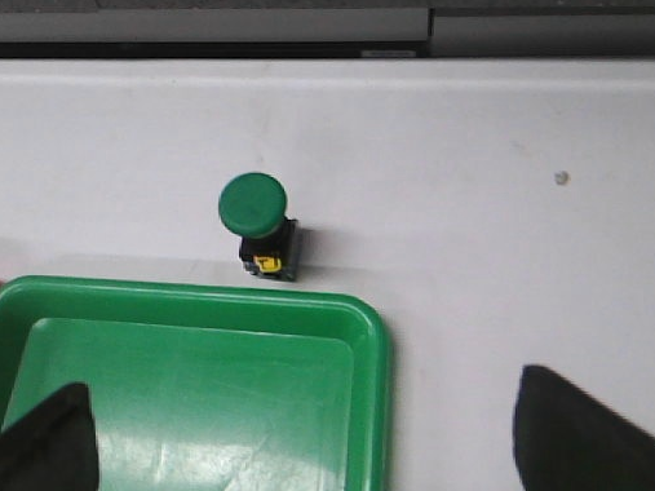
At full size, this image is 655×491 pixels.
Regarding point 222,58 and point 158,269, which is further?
point 222,58

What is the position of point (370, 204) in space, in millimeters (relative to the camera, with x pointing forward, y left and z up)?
(422, -28, 27)

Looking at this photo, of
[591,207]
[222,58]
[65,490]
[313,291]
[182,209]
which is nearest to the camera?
[65,490]

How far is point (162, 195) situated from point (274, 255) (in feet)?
0.383

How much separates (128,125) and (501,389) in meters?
0.316

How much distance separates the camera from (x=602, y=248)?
0.396 meters

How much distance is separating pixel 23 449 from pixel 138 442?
306 mm

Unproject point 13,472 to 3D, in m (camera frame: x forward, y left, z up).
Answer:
(0.083, 0.041, -0.030)

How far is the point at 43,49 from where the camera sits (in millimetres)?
499

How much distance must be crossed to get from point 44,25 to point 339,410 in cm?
35.2

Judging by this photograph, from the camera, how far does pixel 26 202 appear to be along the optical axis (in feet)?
1.474

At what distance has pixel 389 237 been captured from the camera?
0.411m

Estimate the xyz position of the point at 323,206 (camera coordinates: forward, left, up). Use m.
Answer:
(0.424, 0.003, 0.026)

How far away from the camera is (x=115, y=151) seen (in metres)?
0.459

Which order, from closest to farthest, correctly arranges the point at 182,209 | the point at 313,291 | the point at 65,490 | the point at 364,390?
the point at 65,490, the point at 364,390, the point at 313,291, the point at 182,209

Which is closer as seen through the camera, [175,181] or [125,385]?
[125,385]

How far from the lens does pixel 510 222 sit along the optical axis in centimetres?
40.8

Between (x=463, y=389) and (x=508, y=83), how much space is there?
21.6cm

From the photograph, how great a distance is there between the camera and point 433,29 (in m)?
0.451

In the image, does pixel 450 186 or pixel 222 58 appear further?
pixel 222 58

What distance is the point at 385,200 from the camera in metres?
0.422

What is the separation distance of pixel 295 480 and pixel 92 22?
1.143ft

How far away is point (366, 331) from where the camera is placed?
1.186 ft
